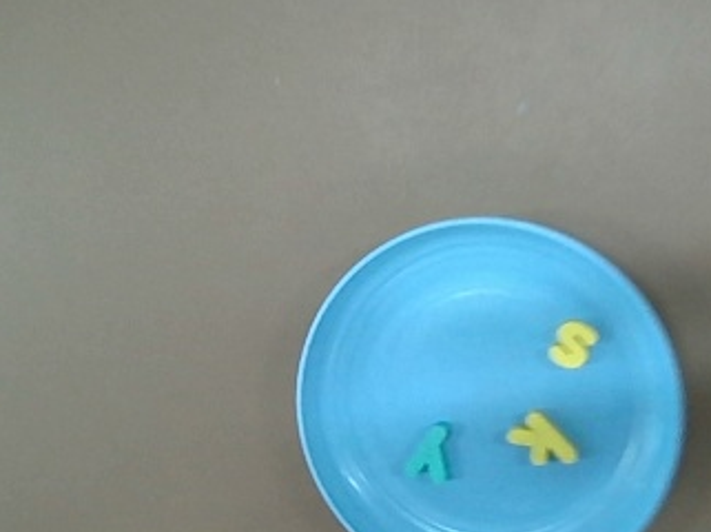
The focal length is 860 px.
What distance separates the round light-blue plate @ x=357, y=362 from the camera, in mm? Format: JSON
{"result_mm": 461}

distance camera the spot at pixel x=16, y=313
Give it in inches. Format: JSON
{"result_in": 20.6}

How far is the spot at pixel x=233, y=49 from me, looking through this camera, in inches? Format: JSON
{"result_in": 18.5}

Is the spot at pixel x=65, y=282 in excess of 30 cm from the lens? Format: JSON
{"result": true}

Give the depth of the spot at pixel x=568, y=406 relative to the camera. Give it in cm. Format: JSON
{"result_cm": 43.7}

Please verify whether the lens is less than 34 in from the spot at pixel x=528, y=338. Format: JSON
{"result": true}

